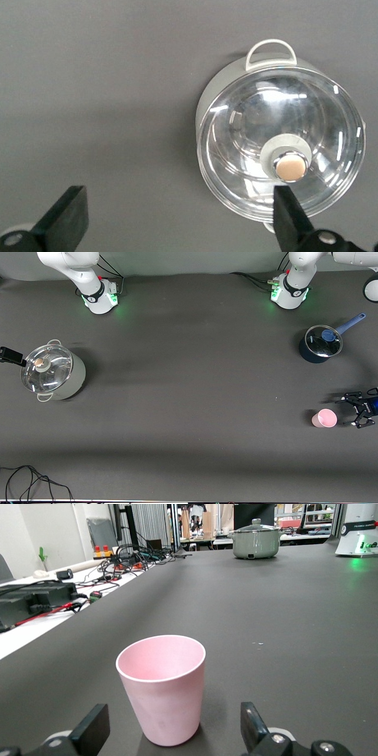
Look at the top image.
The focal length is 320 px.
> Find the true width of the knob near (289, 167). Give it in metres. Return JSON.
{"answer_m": 0.040}
